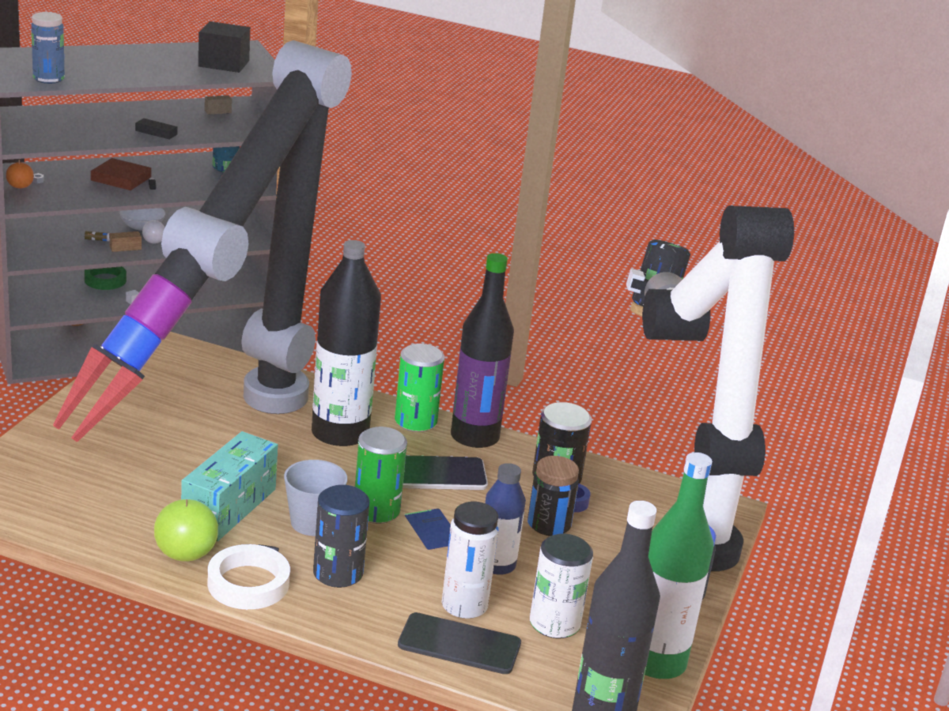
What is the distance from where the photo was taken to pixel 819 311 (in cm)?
459.3

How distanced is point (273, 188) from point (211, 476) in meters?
1.868

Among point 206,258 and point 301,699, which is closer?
point 206,258

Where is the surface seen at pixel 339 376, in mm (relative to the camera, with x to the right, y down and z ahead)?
(-195, 30, 2256)

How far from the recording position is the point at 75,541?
2.048 meters

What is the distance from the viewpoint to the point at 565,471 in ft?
7.010

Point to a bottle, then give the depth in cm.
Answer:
(484, 363), 227.9 cm

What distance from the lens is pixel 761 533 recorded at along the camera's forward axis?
11.673 feet

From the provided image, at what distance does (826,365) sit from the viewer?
14.120ft

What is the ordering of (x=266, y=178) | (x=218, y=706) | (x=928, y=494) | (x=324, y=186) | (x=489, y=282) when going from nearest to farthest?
1. (x=266, y=178)
2. (x=489, y=282)
3. (x=218, y=706)
4. (x=928, y=494)
5. (x=324, y=186)

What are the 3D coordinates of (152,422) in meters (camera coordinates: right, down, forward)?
(-0.479, 0.099, 2.318)

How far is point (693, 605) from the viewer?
188.4cm

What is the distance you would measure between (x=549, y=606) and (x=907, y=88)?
3709 millimetres

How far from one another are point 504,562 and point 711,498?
29.4cm

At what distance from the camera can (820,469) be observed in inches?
150.61

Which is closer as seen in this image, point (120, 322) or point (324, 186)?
point (120, 322)

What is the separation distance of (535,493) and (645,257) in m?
0.481

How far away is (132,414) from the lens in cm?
233.1
